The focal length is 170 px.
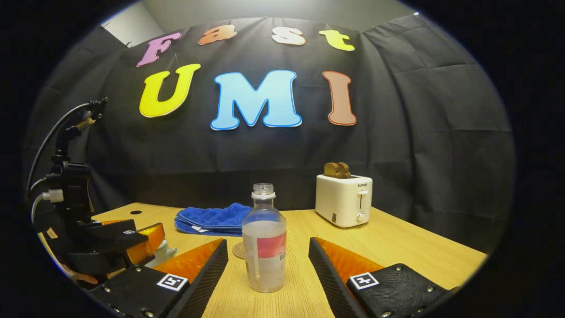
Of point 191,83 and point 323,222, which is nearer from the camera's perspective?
point 323,222

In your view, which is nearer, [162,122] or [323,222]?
[323,222]

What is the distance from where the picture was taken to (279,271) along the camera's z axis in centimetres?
17.2

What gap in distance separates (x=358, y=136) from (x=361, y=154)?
0.087 m

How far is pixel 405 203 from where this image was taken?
0.606 m

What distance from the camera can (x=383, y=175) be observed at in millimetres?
650

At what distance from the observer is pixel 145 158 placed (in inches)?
21.50

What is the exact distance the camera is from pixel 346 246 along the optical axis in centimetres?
31.0

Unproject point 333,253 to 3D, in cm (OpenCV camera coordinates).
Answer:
(4.3, 8.3, 10.7)

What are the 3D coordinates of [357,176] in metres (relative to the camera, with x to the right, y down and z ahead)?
(0.241, 0.060, 0.488)

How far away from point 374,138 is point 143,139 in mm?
1037

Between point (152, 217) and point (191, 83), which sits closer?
point (152, 217)

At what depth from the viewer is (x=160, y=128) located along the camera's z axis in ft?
1.848

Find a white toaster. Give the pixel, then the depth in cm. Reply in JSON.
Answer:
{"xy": [344, 199], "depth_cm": 42.4}

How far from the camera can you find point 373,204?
25.20 inches

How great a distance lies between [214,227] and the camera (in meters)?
0.388

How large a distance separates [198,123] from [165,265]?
0.628 meters

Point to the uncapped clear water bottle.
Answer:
(264, 240)

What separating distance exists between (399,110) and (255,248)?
925mm
